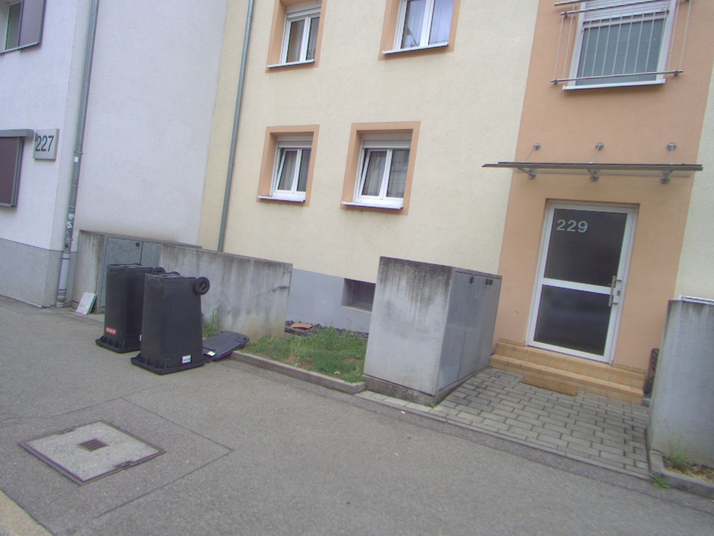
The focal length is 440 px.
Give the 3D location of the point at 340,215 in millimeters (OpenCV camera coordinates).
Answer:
(-301, -925, 8131)

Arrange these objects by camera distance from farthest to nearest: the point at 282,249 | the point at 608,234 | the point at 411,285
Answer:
the point at 608,234 > the point at 282,249 > the point at 411,285

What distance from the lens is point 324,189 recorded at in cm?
833

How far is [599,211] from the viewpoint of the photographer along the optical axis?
6.12 m

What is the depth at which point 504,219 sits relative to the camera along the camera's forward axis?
6614 millimetres

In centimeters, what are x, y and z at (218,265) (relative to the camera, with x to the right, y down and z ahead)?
(-198, -2, 631)

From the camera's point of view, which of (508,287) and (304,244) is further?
(304,244)

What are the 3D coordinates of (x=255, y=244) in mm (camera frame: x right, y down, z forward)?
(-2127, -476, 9185)

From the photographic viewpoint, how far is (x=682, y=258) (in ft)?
18.0

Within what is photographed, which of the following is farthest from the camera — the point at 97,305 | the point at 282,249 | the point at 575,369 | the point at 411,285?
the point at 282,249

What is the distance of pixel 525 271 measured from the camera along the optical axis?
21.1 feet

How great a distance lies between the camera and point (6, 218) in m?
8.42

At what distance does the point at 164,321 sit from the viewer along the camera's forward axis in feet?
15.3

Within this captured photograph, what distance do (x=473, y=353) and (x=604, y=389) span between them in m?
1.61

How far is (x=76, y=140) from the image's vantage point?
7.58 metres

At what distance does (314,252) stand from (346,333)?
1.94 m

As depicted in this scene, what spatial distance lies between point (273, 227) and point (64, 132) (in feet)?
12.6

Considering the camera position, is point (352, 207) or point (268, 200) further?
point (268, 200)

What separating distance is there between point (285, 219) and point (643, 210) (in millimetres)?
5974

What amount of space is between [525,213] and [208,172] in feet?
22.9

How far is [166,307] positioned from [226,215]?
16.9 ft

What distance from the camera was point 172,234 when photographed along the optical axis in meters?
9.54

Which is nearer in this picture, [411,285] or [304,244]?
[411,285]
